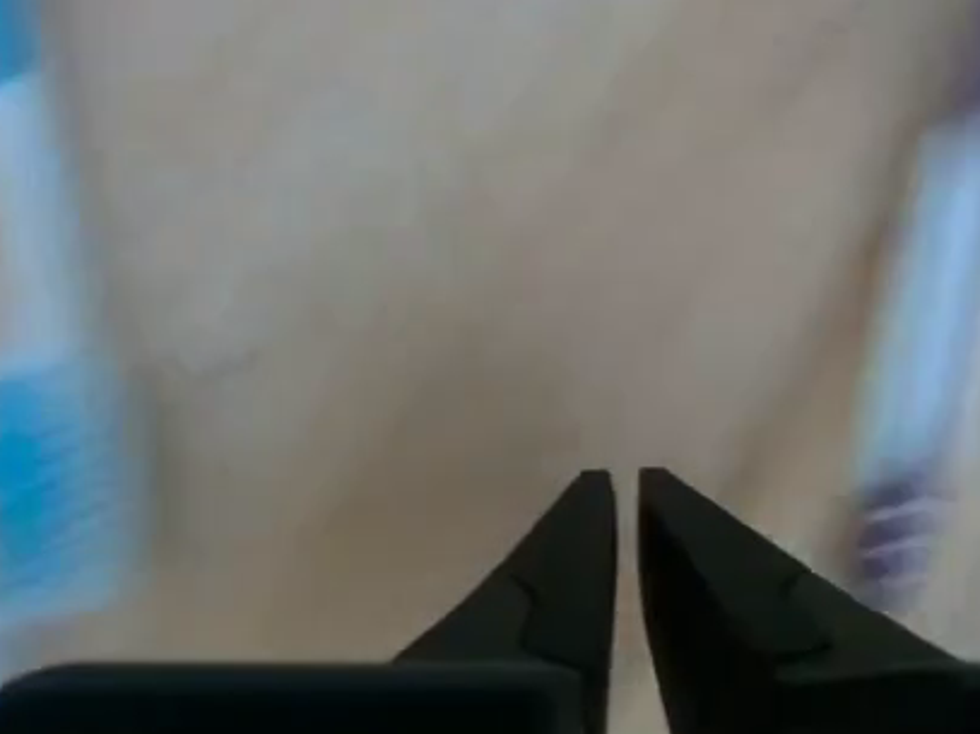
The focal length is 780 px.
**how far to the purple toothbrush at (947, 314) from gripper tips in each direction
[a] 5.4 cm right, 1.9 cm up, 2.3 cm forward [b] 5.4 cm left, 1.9 cm up, 2.3 cm forward**
[a]

